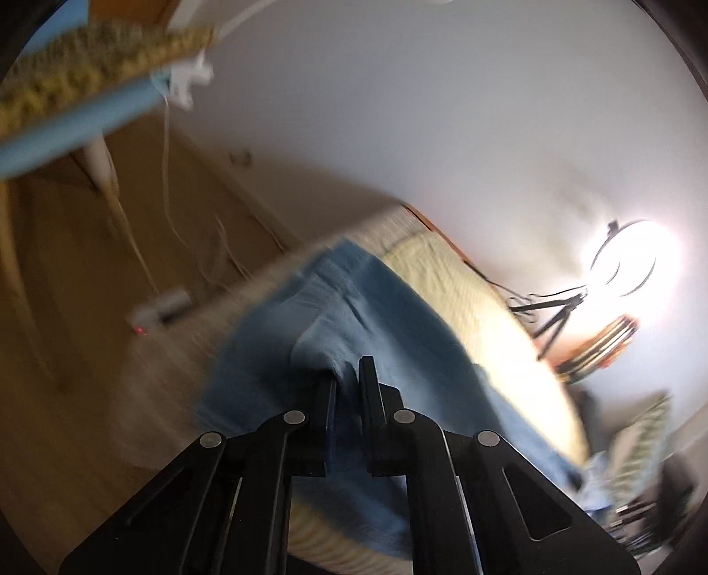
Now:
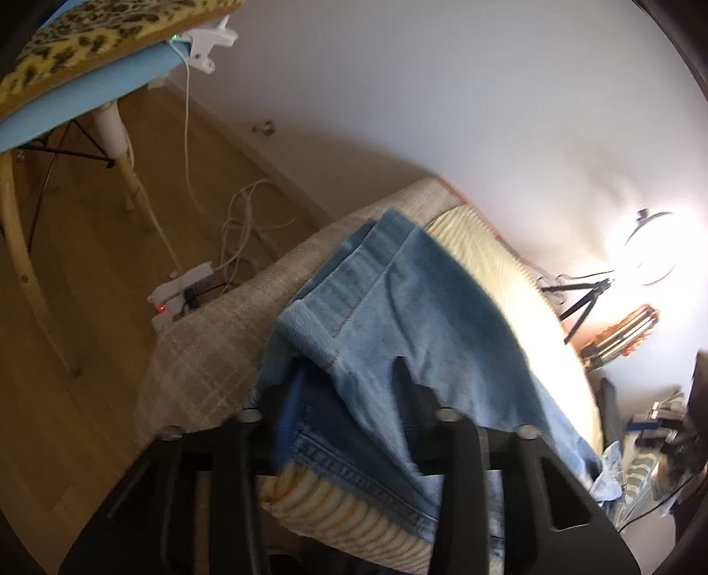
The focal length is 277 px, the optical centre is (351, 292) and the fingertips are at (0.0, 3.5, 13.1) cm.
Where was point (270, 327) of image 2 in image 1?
[224, 345]
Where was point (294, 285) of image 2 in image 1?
[248, 310]
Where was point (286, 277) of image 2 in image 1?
[242, 303]
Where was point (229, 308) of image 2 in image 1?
[190, 327]
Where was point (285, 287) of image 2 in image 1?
[239, 311]
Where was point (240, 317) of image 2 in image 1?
[197, 336]
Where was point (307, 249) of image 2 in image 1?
[262, 279]
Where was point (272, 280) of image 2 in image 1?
[228, 305]
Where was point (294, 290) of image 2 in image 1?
[247, 314]
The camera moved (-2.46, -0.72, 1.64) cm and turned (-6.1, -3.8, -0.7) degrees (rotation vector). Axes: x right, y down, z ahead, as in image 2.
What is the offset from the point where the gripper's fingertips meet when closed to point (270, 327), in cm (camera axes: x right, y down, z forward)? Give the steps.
Same point in image 1: (224, 345)
Lens distortion: too large to triangulate
Estimated depth ≈ 14.1 cm
Right of the camera ≈ -4.3 cm
Down from the camera ≈ 1.9 cm
Offset = (right, down, depth) − fingertips = (-4.3, 1.9, 14.1) − (0.0, 3.5, 13.1) = (-4.3, -1.6, 1.0) cm
Between the fingers? maybe
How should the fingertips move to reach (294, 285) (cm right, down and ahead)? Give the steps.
Same point in image 1: (248, 310)
Lens distortion: too large to triangulate
Estimated depth ≈ 16.3 cm
Right of the camera = (x − centre x) × depth / focal length = (294 − 351) × 16.3 / 277 = -3.4 cm
Down from the camera = (y − centre y) × depth / focal length = (285 − 292) × 16.3 / 277 = -0.4 cm
Offset = (right, down, depth) − fingertips = (-3.4, -0.4, 16.3) − (0.0, 3.5, 13.1) = (-3.4, -3.9, 3.2) cm
Between the fingers? no
